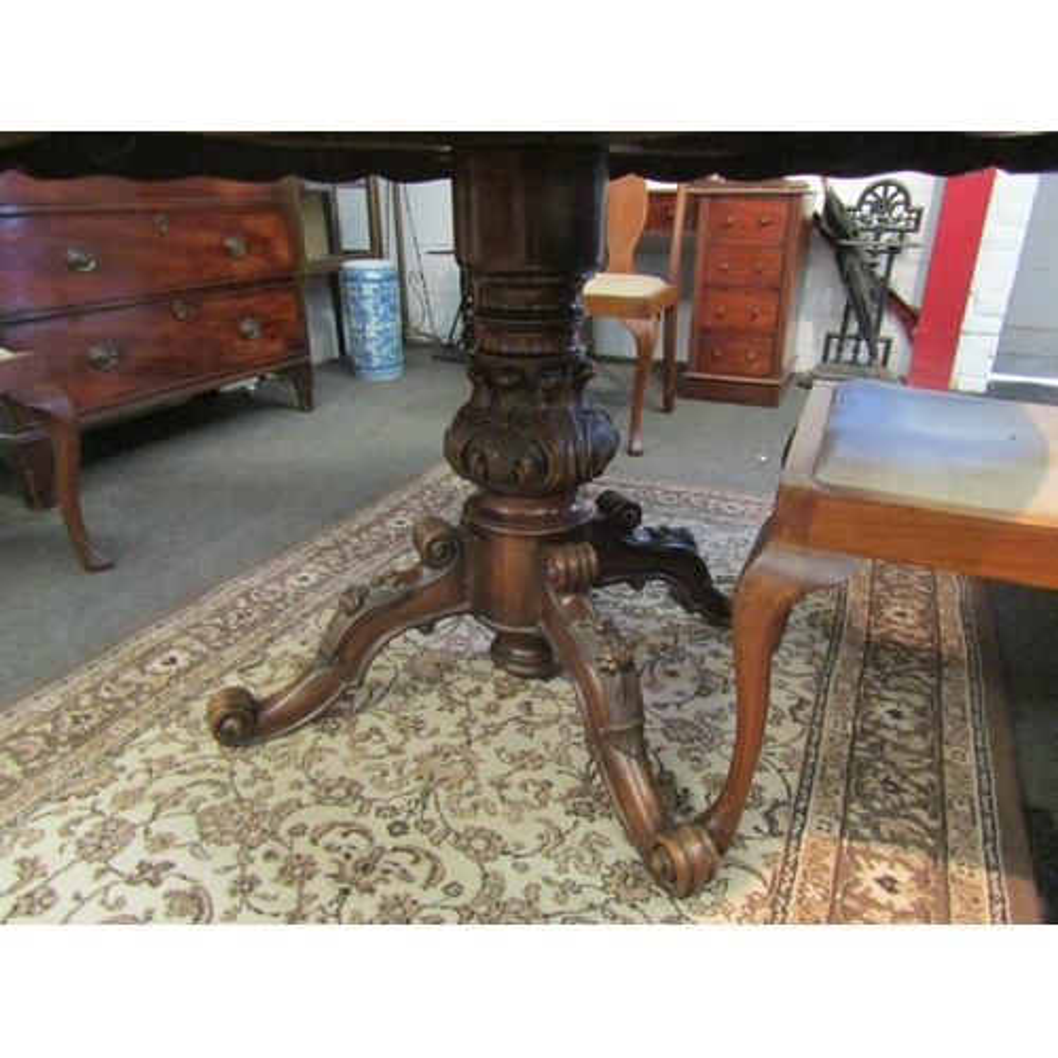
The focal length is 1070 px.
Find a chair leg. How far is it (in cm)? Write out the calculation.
Position in the image: (756, 654)
Edges: (718, 849), (790, 549)
Size in the image = √((790 − 718)² + (849 − 549)²) = 309 px
Physical size ≈ 32.9 cm
Depth = focal length × physical size / size in the image = 1070 × 32.9 / 309 = 113.9 cm
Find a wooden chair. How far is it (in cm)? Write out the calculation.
Position in the image: (640, 290)
Edges: (631, 176), (642, 453)
Size in the image = √((642 − 631)² + (453 − 176)²) = 277 px
Physical size ≈ 64.4 cm
Depth = focal length × physical size / size in the image = 1070 × 64.4 / 277 = 248.8 cm
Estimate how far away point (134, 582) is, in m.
1.82
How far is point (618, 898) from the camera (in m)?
1.23
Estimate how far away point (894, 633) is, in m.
1.67
